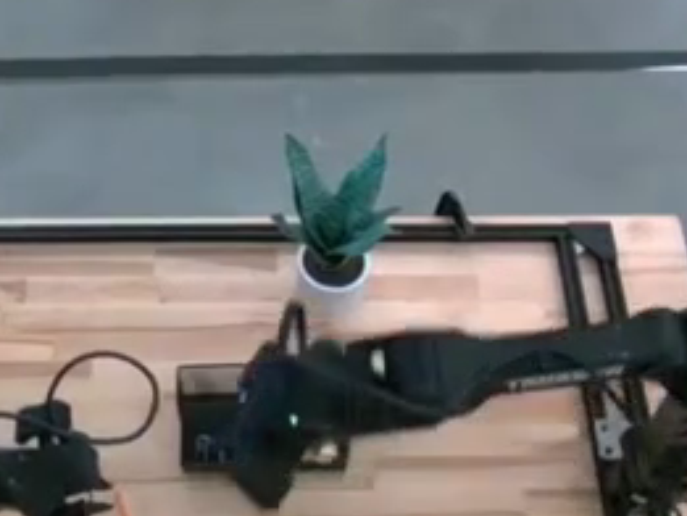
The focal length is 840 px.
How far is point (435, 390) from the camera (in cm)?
66.0
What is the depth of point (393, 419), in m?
0.667
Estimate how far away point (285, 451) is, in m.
0.796
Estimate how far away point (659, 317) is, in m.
0.649
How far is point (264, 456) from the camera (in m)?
0.776
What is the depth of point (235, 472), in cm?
76.7
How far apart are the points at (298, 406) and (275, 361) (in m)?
0.045
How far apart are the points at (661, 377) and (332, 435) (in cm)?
27.0
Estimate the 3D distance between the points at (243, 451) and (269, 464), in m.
0.027
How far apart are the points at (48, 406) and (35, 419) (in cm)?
2.4
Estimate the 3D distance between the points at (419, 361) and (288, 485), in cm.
18.9
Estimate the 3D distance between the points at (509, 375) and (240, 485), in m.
0.264
